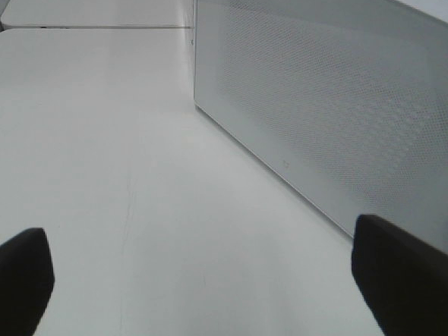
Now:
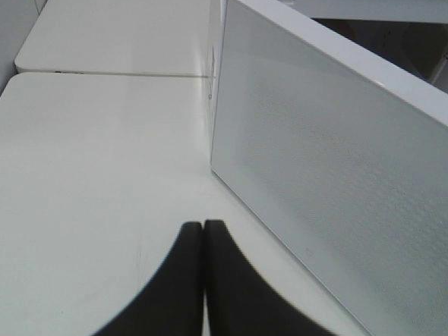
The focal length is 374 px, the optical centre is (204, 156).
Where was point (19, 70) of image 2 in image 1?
[5, 27]
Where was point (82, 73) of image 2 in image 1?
[67, 27]
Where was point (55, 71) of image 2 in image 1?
[40, 27]
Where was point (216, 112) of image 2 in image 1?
[196, 43]
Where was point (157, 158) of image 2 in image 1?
[143, 99]
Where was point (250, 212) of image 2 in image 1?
[233, 142]
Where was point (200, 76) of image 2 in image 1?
[183, 27]
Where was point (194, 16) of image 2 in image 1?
out of view
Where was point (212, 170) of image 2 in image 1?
[196, 105]
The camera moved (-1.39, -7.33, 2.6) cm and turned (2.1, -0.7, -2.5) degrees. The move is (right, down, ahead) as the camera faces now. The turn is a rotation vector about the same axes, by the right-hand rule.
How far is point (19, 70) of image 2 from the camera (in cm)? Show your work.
Same point in image 1: (5, 27)
Lens distortion: small
Without the rotation = (5, 27) rotated by (-2.1, 0.7, 2.5) degrees = (19, 35)
Shift in y = 35 - 70 = -35 px
Pixels from centre = 35 - 156 = -121 px
Depth = (focal length · move down - pixels from centre · move ahead) / shift = (374 · (-7.33) - (-121) · 2.6) / (-35) = (-2741.42 - (-314.6)) / (-35) = -2426.82 / (-35) = 69.3 cm
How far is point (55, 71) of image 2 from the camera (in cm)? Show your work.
Same point in image 1: (40, 27)
Lens distortion: small
Without the rotation = (40, 27) rotated by (-2.1, 0.7, 2.5) degrees = (53, 36)
Shift in y = 36 - 71 = -35 px
Pixels from centre = 36 - 156 = -120 px
Depth = (focal length · move down - pixels from centre · move ahead) / shift = (374 · (-7.33) - (-120) · 2.6) / (-35) = (-2741.42 - (-312)) / (-35) = -2429.42 / (-35) = 69.4 cm
